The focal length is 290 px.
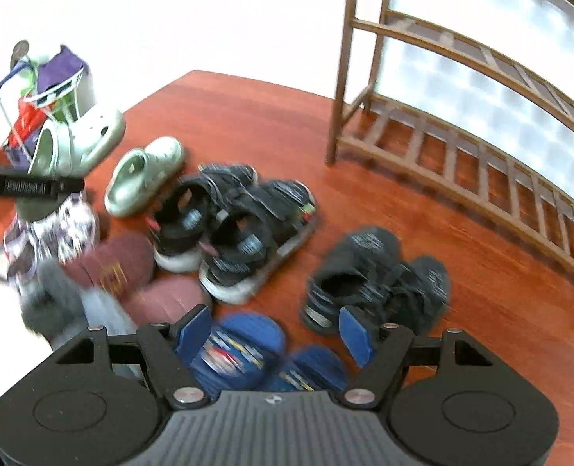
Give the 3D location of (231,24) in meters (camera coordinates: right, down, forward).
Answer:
(-0.134, -0.529, 0.583)

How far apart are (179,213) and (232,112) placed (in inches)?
12.50

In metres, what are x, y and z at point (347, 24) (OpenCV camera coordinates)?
(0.077, -0.256, 0.283)

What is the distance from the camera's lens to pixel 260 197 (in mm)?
313

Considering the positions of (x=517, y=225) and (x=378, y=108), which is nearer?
(x=517, y=225)

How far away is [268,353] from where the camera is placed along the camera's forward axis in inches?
10.59

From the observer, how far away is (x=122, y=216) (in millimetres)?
389

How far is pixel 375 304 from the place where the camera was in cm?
25.1

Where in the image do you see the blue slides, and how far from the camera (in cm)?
(240, 350), 25.8 cm

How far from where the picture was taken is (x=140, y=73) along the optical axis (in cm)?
85.7

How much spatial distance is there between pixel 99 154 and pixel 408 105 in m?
0.567

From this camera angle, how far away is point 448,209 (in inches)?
17.07

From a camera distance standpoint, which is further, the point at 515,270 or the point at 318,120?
the point at 318,120

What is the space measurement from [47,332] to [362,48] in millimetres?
694

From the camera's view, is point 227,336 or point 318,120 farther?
point 318,120

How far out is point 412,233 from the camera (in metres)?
0.402

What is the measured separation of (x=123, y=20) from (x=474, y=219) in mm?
1170

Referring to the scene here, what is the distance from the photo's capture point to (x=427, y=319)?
0.232 m
